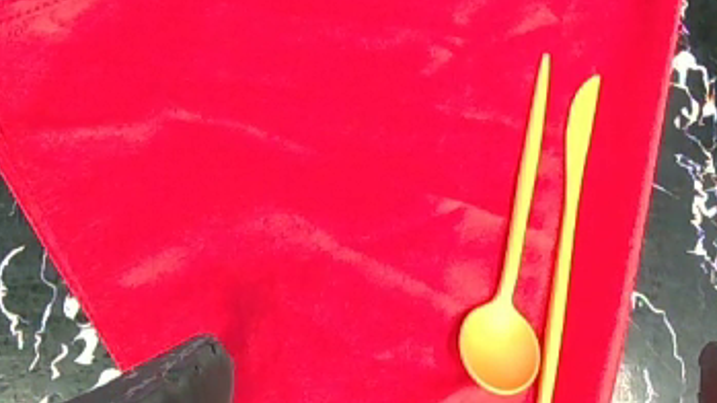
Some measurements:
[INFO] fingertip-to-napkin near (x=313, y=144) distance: 239 millimeters
